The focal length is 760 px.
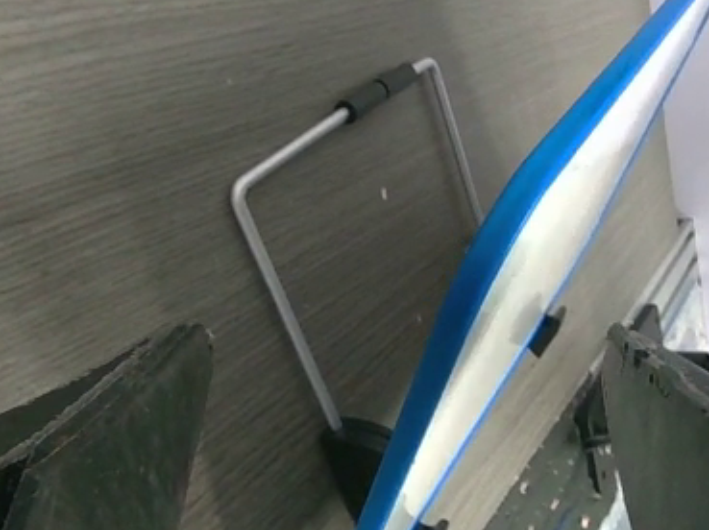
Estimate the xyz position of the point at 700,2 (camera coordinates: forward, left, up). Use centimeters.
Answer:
(22.3, -10.7, 8.1)

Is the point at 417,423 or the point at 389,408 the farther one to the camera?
the point at 389,408

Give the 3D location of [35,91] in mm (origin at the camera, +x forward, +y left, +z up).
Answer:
(205, 84, 46)

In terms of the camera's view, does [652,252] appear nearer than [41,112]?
No

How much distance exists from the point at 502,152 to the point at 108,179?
26.1 centimetres

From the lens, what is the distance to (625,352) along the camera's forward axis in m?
0.130

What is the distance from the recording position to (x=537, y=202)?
0.122m

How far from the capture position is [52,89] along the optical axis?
8.21 inches

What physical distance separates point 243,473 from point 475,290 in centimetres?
16.4

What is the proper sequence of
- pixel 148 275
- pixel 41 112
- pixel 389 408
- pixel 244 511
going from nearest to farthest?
pixel 41 112 → pixel 148 275 → pixel 244 511 → pixel 389 408

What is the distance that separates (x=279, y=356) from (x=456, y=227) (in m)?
0.141

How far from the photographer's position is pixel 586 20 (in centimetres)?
55.4

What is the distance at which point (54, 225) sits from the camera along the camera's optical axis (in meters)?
0.207

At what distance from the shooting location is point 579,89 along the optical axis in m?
0.537

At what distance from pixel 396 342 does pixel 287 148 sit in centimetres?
10.5

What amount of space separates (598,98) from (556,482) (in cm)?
38.4

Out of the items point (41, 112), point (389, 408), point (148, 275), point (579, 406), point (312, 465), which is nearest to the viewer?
point (41, 112)

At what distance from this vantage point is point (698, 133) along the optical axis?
29.33 inches

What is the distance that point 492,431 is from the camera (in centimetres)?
40.8

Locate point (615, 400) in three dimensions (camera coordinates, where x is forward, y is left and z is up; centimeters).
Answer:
(13.6, -4.8, -2.5)

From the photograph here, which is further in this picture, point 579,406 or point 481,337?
point 579,406

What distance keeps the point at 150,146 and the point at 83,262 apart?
4.2 centimetres

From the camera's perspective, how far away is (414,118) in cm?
35.3
